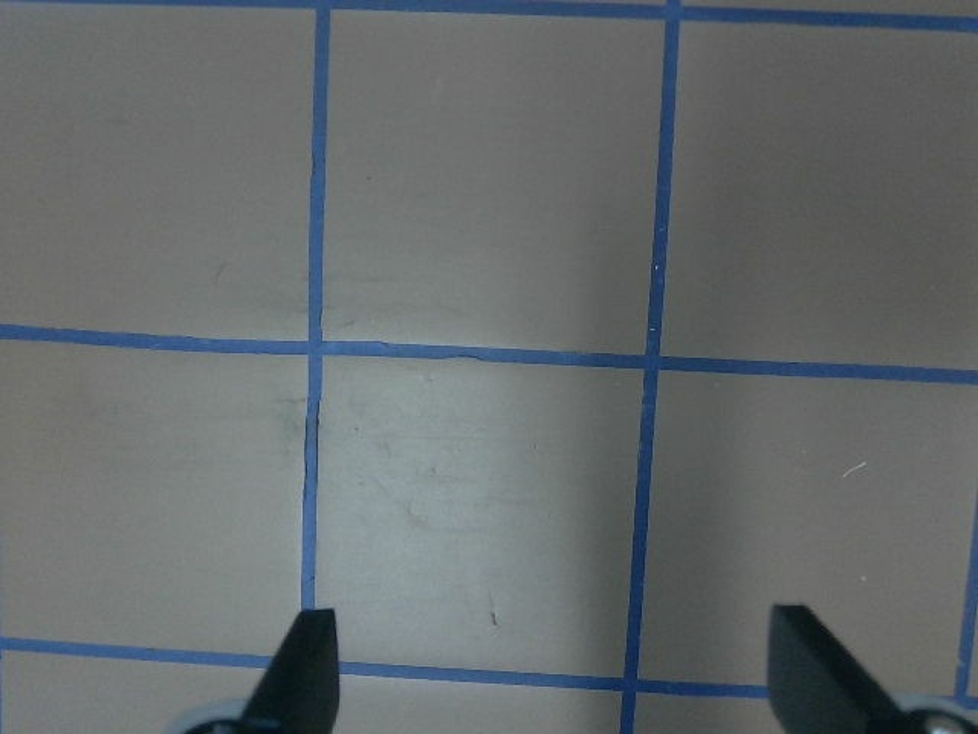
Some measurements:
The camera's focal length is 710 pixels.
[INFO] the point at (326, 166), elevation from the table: 0.0 inches.
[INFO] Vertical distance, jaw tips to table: 13.6 inches.
